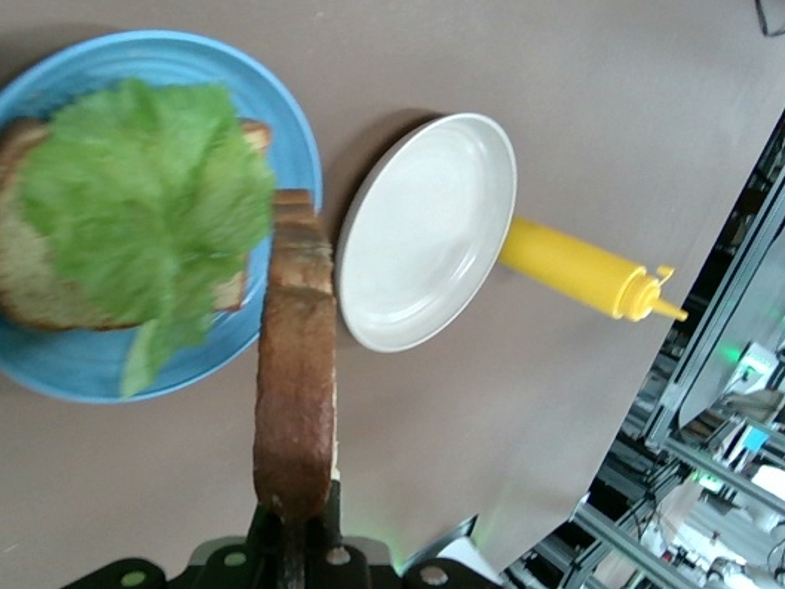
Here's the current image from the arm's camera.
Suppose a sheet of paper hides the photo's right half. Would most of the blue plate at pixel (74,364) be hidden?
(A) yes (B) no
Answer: B
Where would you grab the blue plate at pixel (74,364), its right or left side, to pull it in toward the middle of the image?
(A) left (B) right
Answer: B
